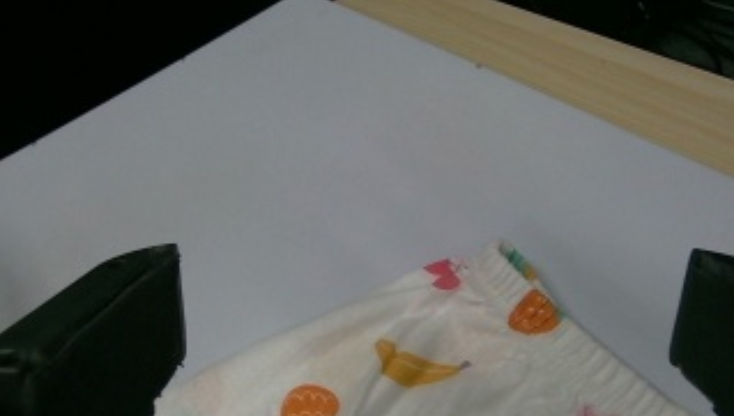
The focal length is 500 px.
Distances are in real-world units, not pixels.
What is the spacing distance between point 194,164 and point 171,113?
0.065m

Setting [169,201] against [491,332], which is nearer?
[491,332]

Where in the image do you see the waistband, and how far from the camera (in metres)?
(528,288), 0.191 metres

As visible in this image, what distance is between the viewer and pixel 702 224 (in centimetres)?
21.6

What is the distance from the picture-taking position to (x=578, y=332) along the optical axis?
0.580ft

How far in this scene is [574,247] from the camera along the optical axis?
22.2cm

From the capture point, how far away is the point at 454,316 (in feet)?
0.662

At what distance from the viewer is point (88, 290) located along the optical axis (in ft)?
0.227

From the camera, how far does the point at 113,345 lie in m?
0.066

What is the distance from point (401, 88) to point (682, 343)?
0.863 feet

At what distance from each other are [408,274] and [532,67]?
0.201 m

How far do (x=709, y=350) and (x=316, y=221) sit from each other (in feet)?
0.669

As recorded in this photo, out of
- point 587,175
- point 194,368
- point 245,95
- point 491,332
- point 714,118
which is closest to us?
point 491,332

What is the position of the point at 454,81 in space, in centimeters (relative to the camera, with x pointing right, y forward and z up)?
(5.5, 31.7, 8.0)

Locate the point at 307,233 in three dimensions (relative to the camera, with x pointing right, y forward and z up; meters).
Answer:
(-0.031, 0.259, -0.013)

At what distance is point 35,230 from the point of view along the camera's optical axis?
30.5 centimetres

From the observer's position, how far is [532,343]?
182 millimetres

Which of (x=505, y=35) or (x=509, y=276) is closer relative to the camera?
(x=509, y=276)
